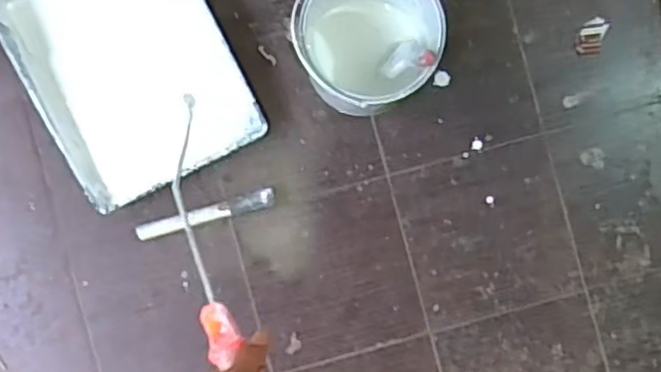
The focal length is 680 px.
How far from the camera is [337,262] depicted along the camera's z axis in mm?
1036

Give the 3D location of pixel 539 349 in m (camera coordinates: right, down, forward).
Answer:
(0.322, 0.253, 1.031)

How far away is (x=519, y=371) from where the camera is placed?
1030 mm

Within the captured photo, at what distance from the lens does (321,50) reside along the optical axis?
0.98 meters

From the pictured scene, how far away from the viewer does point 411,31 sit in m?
0.96

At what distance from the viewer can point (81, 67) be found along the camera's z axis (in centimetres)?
99.8

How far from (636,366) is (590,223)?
0.23m

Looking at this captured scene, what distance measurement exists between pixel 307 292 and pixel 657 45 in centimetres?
66.3

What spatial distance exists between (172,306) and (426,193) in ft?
1.41

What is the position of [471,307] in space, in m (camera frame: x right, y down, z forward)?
(0.219, 0.187, 1.036)

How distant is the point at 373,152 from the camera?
1031 mm

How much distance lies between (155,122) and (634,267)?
766 millimetres

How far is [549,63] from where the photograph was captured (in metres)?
1.04

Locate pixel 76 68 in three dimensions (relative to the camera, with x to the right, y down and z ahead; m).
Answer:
(-0.370, -0.171, 0.999)

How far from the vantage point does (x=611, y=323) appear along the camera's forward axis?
1.04m

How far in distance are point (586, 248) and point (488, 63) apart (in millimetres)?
323

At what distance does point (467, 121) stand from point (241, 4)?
1.277ft

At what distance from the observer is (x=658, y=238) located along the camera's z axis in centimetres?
104.4
